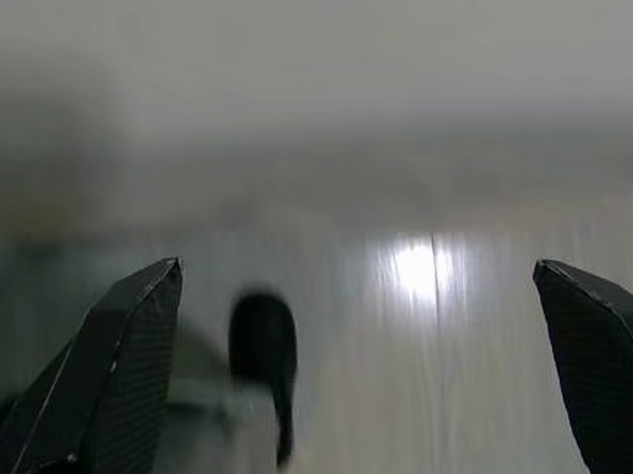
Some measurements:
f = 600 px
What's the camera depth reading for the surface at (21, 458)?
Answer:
About 0.067 meters.
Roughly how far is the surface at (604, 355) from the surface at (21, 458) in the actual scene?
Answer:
They're about 0.078 meters apart.
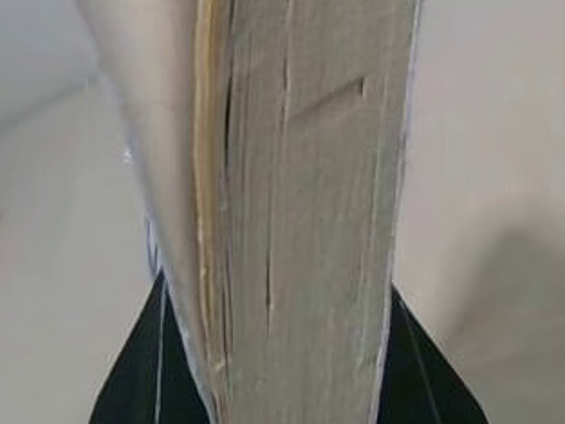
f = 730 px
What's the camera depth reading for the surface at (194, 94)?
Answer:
About 0.063 meters.
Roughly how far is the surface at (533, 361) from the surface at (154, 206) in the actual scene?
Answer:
They're about 0.409 meters apart.
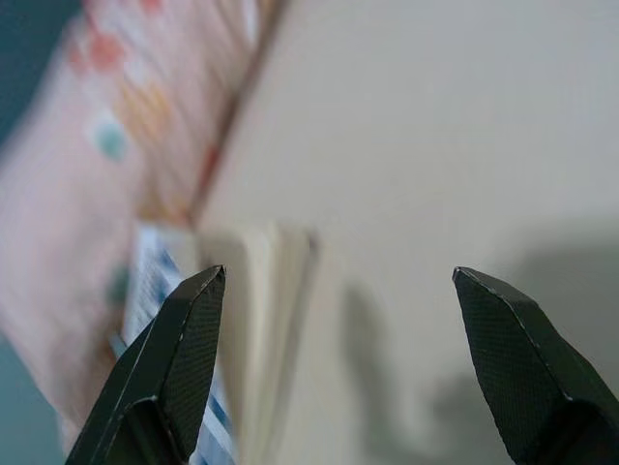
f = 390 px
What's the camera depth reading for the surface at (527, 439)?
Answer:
About 0.076 meters.
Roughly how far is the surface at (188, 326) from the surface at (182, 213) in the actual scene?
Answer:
They're about 0.306 meters apart.
